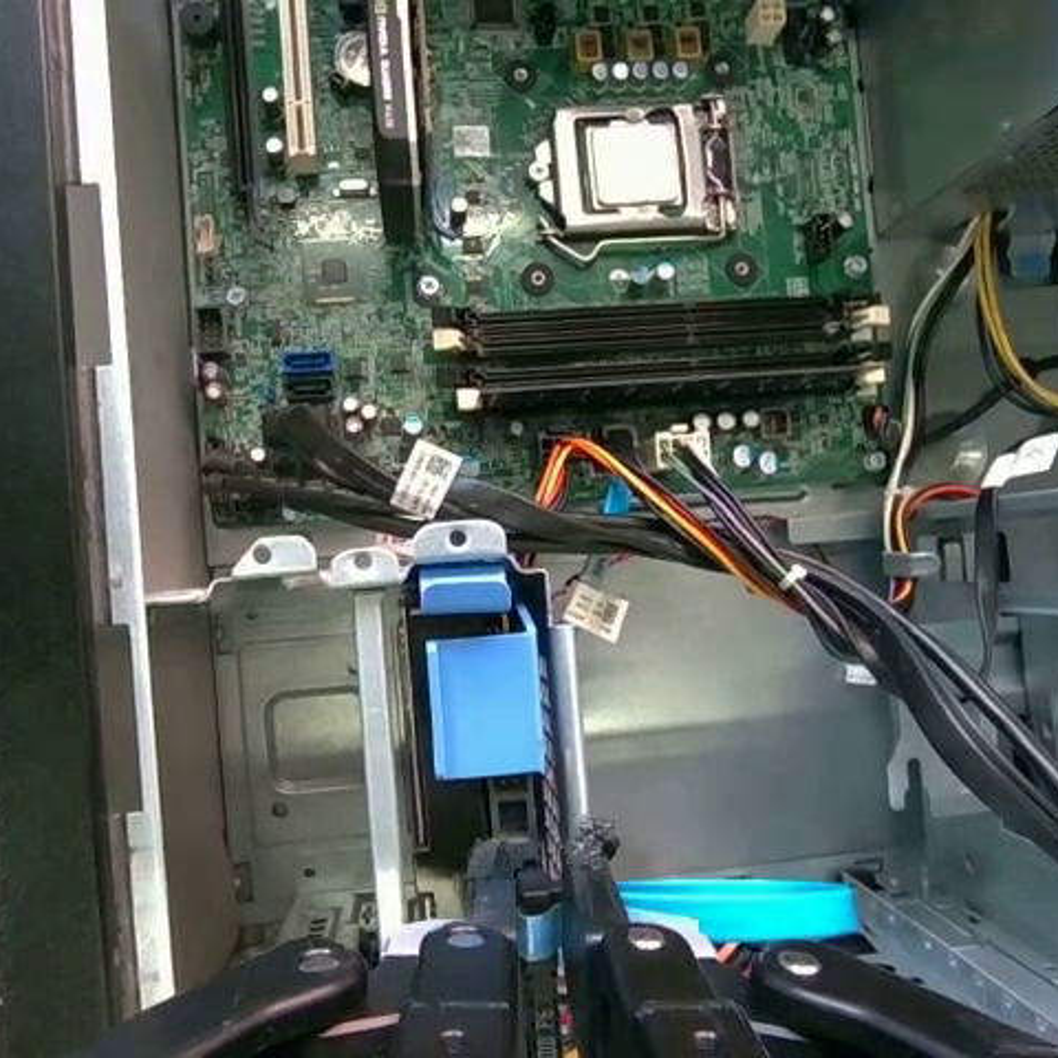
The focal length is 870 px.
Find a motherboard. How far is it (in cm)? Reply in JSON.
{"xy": [494, 230], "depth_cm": 30.9}
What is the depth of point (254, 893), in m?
0.306
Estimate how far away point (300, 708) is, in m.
0.312
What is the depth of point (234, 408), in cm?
29.7
